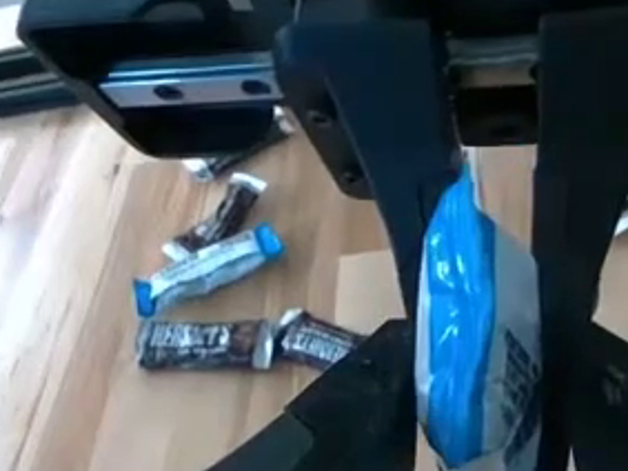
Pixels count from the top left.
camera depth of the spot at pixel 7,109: 26 inches
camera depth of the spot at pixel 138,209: 21 inches
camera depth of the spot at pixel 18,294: 20 inches
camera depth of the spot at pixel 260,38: 6 inches
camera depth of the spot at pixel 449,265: 3 inches
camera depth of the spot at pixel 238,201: 19 inches
